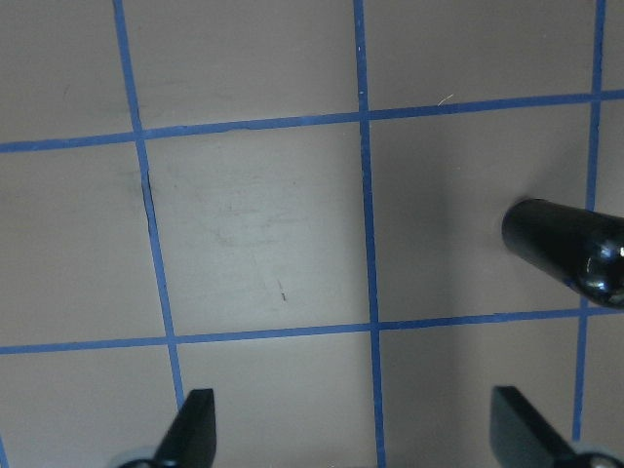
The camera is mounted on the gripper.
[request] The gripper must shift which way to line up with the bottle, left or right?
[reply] It's right for the bottle.
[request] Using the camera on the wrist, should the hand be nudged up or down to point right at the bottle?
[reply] Direction: up.
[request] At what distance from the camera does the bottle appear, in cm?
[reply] About 38.3 cm.
